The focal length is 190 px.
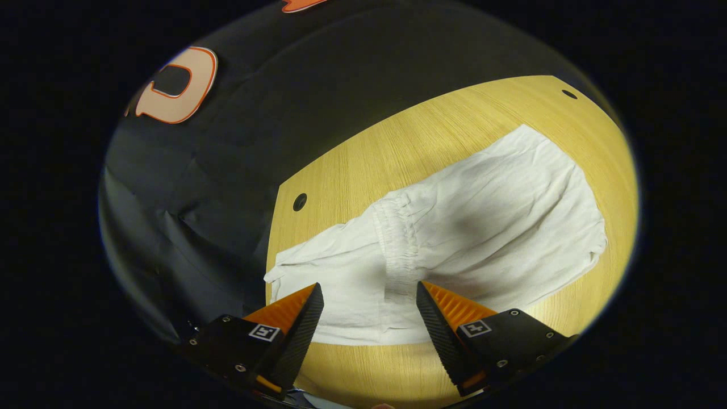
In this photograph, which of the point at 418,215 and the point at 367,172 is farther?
the point at 367,172

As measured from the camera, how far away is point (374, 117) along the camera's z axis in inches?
16.23

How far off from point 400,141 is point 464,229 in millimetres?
267

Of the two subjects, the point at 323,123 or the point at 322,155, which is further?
the point at 322,155

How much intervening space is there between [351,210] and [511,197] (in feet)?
0.915

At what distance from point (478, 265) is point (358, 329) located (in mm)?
211

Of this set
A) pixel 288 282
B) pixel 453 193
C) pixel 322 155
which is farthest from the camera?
pixel 322 155

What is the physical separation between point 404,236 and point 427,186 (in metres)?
0.090

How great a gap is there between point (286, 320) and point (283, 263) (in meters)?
0.373

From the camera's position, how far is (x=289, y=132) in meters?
0.397

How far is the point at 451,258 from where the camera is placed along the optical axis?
0.573ft

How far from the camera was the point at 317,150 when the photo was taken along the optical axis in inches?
19.24

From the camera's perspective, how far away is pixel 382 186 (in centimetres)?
33.9

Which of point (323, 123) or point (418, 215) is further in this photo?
point (323, 123)

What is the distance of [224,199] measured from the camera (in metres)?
0.500

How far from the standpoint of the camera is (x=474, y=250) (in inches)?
6.31

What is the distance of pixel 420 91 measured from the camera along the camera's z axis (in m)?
0.344

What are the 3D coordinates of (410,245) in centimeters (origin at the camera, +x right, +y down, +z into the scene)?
(5.5, 4.9, 21.0)

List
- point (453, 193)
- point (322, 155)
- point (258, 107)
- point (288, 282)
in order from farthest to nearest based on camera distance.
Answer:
point (322, 155)
point (288, 282)
point (258, 107)
point (453, 193)

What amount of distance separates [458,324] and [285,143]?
52.4 centimetres

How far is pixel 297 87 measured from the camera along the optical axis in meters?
0.284

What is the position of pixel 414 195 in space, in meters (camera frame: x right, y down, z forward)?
(0.068, -0.022, 0.242)

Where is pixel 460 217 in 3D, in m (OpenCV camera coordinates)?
(0.112, 0.012, 0.192)
